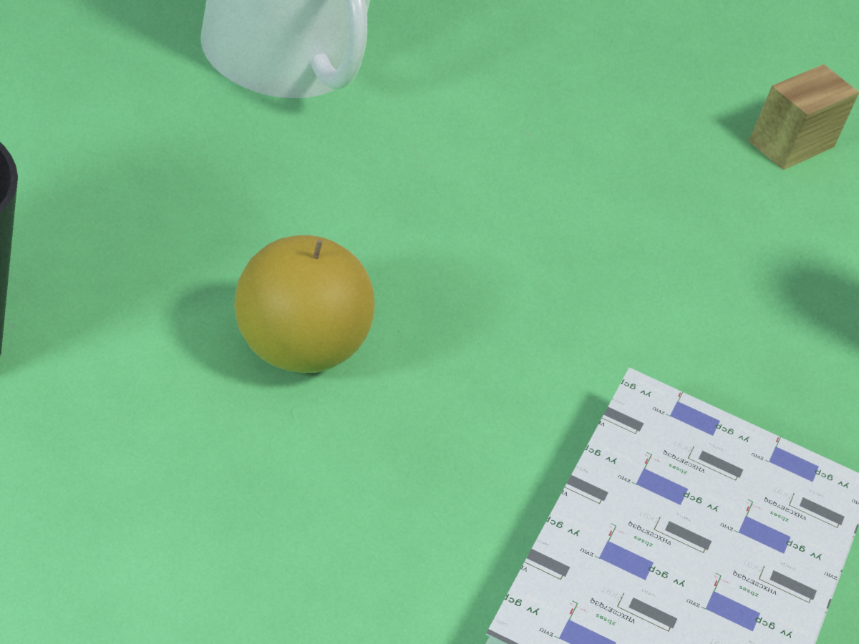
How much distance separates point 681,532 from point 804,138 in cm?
32.8

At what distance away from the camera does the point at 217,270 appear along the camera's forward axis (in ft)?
3.280

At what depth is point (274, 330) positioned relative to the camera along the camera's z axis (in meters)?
0.924

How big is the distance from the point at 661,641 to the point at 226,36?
42.8cm

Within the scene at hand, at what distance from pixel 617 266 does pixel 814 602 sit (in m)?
0.242

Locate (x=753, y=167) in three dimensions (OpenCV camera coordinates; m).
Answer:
(0.185, -0.088, 1.153)

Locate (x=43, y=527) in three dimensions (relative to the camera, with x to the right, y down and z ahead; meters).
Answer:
(-0.165, 0.088, 0.864)

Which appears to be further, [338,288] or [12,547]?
[338,288]

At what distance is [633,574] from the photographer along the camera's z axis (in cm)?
88.3

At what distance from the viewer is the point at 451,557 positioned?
0.901 m

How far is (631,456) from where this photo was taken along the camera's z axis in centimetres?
93.4

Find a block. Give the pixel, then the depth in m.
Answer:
[803,116], 1.133 m

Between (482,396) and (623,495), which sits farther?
(482,396)

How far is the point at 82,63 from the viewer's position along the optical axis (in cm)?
109.2

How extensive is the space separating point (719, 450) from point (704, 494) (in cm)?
3.1

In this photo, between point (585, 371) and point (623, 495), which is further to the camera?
point (585, 371)

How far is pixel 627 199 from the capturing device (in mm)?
1109

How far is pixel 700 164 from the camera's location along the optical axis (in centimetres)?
114.5
